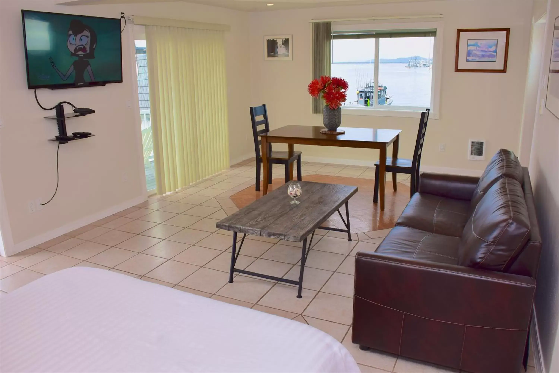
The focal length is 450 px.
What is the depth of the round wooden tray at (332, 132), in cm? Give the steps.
Endpoints: (320, 131), (344, 132)
Real span ≈ 27.9 cm
Span in the image = sqrt((344 - 320)^2 + (132 - 131)^2) = 24 px
Distance from the camera = focal length * real span / span in the image = 450 * 27.9 / 24 = 523.1 cm
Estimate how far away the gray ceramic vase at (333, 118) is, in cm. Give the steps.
Endpoints: (327, 105), (327, 130)
Real span ≈ 27.9 cm
Span in the image = 130 - 105 = 25 px
Distance from the camera = focal length * real span / span in the image = 450 * 27.9 / 25 = 502.2 cm
